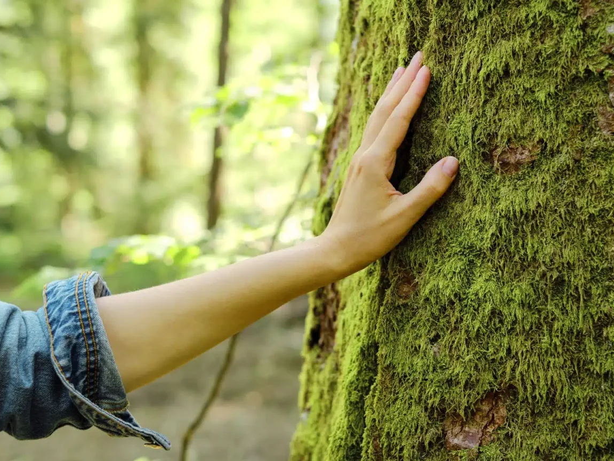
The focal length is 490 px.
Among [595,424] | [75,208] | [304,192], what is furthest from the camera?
[75,208]

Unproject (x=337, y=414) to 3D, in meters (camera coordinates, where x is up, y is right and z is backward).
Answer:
(-0.51, 0.09, -1.37)

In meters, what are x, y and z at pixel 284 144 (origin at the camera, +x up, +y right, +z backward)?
(0.47, -0.12, -2.68)

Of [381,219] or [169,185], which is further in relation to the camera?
[169,185]

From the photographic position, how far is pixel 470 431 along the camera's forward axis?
1060mm

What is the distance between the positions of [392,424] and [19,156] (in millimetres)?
13558

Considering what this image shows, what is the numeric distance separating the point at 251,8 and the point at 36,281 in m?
10.9

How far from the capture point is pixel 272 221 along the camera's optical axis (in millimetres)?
2950

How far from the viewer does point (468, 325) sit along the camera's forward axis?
107 centimetres

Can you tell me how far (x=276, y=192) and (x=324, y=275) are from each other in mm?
6510

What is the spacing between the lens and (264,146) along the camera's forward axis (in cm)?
324

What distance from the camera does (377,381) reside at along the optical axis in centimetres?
122

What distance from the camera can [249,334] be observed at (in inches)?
306

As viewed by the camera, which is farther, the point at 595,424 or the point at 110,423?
the point at 110,423

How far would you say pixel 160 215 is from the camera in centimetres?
1157

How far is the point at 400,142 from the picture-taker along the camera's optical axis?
1172 millimetres

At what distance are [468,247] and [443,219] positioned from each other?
3.8 inches

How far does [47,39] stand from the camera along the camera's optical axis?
12.0m

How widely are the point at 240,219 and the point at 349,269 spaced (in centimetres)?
163

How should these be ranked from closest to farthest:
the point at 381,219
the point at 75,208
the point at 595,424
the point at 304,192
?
1. the point at 595,424
2. the point at 381,219
3. the point at 304,192
4. the point at 75,208

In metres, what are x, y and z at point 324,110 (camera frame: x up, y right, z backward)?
(0.63, 0.09, -2.58)

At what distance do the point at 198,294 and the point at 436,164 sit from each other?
648 mm

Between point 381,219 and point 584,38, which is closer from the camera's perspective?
point 584,38
